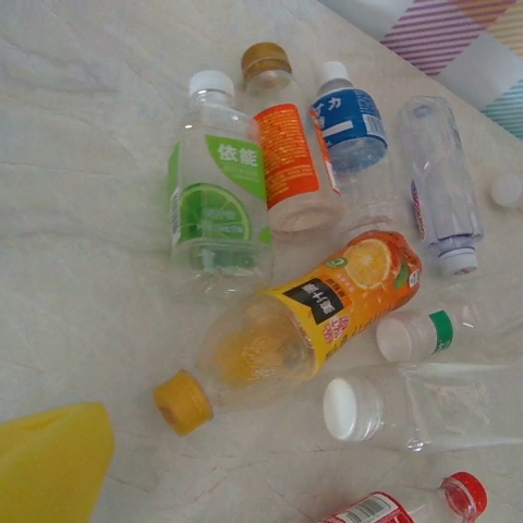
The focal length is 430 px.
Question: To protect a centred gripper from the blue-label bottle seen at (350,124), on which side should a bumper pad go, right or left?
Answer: right

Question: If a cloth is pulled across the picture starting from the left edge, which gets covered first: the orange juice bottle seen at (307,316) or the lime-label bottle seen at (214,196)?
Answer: the lime-label bottle

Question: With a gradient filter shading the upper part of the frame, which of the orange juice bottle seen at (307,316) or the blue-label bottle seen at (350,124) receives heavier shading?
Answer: the blue-label bottle

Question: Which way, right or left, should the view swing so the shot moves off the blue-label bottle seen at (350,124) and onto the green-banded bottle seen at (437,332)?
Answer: right

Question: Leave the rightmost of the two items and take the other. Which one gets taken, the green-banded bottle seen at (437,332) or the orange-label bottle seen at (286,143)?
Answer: the orange-label bottle

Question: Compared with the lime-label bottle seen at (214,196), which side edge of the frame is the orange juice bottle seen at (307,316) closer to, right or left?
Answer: right

